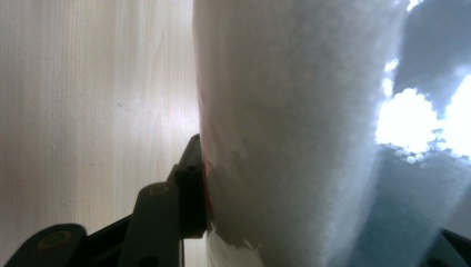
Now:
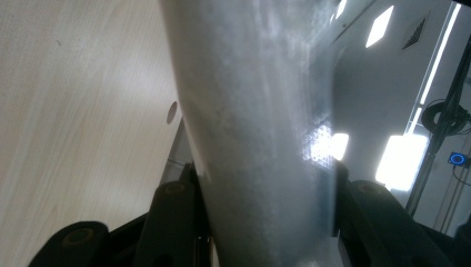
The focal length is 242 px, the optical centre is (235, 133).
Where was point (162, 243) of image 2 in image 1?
on the gripper
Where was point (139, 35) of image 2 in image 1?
[178, 73]
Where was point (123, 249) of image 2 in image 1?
on the gripper
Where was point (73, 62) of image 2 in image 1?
[133, 116]
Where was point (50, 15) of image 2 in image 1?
[104, 80]
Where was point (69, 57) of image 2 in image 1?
[128, 112]
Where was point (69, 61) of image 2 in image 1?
[129, 116]
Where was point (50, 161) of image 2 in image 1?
hidden
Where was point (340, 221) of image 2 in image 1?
on the gripper
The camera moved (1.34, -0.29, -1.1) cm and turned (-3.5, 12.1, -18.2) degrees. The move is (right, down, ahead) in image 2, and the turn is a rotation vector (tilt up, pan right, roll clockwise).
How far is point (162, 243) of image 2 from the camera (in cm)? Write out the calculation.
In image 1: it moves with the camera, so can't triangulate
Depth by eye: about 5.4 cm
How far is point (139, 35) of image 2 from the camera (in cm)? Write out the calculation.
In image 1: (178, 73)
Lens distortion: small
Corrected for the turn = (178, 73) rotated by (3.5, -12.1, 18.2) degrees = (146, 28)
Parallax in x = 146 - 139 = 7 px, too small to triangulate
Depth by eye: about 28.1 cm
